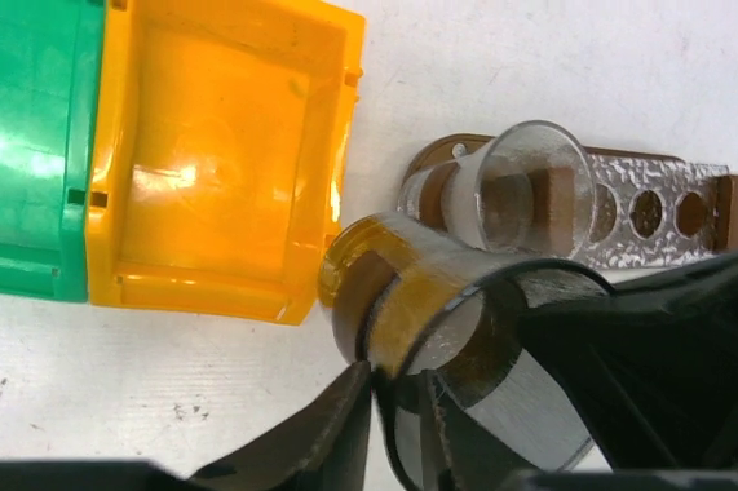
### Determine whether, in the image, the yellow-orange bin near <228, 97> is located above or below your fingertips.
Above.

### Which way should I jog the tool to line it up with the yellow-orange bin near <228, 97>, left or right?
Left.

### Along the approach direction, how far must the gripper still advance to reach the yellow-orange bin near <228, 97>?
0.224 meters.

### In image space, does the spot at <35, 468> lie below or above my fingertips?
Below.

